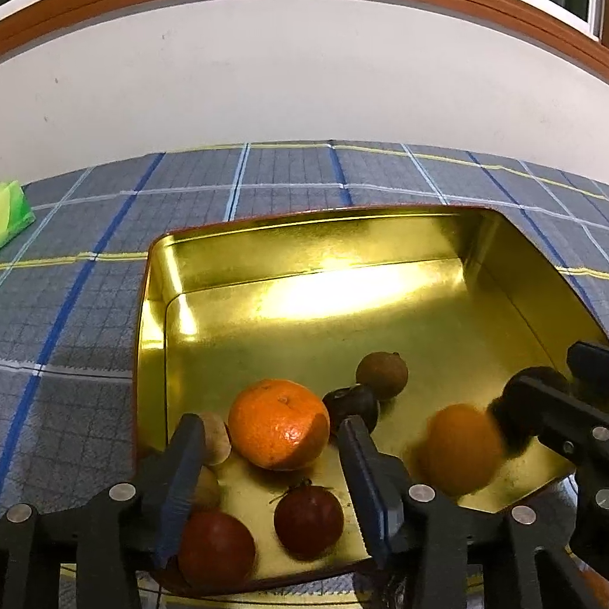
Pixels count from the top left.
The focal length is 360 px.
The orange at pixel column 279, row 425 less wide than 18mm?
Nope.
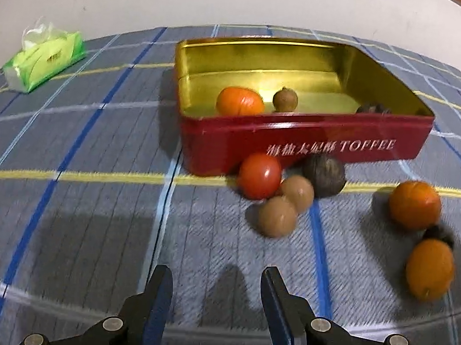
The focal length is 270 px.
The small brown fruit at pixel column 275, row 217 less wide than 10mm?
Nope.
